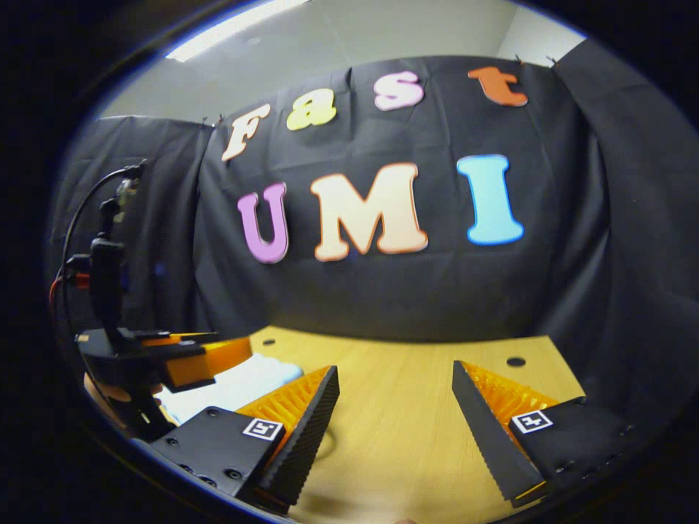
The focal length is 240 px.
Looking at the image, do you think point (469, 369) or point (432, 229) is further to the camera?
point (432, 229)

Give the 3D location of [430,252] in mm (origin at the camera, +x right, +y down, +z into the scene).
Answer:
(243, -35, 675)

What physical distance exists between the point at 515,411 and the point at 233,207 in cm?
113.8

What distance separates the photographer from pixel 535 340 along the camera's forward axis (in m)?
0.549

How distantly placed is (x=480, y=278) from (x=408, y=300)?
0.796 feet

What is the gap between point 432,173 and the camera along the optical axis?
2.187 feet

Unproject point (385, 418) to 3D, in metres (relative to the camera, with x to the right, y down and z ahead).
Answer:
(0.058, 0.377, 0.390)

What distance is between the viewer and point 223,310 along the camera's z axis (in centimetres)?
103.8

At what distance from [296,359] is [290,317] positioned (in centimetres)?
25.7

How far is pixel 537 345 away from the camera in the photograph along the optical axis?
51.6cm

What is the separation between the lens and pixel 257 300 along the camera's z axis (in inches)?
37.90

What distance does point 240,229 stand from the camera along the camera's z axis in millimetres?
951

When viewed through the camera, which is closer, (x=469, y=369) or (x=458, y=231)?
(x=469, y=369)

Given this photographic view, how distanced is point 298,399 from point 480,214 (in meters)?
0.700

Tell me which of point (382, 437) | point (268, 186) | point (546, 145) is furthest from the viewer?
point (268, 186)

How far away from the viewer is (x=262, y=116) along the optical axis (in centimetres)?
91.5

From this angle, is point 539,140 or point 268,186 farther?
point 268,186

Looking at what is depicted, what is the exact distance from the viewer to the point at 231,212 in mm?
963

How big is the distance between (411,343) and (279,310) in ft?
1.778

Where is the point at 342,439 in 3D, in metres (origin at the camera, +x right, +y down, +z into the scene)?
(-0.037, 0.396, 0.341)

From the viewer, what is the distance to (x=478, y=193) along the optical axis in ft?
1.992

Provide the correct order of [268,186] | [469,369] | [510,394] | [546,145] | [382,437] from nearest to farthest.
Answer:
[510,394], [469,369], [382,437], [546,145], [268,186]

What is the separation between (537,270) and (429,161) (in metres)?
0.529
